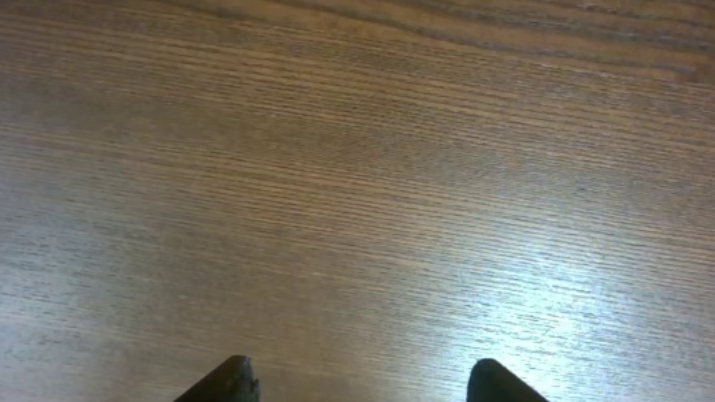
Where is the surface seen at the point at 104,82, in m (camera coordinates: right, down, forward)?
(-0.113, -0.053, 0.200)

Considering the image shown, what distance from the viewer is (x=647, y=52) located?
0.616 ft

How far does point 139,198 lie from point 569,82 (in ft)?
0.67

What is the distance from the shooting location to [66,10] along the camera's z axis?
19.1 centimetres

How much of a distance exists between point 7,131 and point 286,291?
0.15m

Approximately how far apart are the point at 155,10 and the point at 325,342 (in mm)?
177

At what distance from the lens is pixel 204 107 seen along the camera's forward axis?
0.20 metres

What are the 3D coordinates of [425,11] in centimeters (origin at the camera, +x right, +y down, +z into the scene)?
(2.8, -7.8, 18.6)

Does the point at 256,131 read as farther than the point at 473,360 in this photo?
No

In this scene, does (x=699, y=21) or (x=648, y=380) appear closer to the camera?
(x=699, y=21)

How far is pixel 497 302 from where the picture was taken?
0.23 meters

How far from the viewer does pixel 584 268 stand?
0.22 metres

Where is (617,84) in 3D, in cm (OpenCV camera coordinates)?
(11.2, -5.1, 19.2)

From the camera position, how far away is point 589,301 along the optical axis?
22.4cm

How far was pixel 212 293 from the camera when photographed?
23.0cm

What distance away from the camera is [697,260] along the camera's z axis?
0.706 feet

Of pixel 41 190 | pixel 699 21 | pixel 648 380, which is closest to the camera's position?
pixel 699 21

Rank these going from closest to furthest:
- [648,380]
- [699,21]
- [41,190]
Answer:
[699,21] < [41,190] < [648,380]

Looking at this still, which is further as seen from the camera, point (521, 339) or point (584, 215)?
point (521, 339)

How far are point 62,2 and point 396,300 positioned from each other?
0.663ft

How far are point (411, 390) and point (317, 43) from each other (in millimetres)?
188

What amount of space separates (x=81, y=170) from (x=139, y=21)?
7.6 centimetres

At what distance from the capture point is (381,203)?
0.21 metres
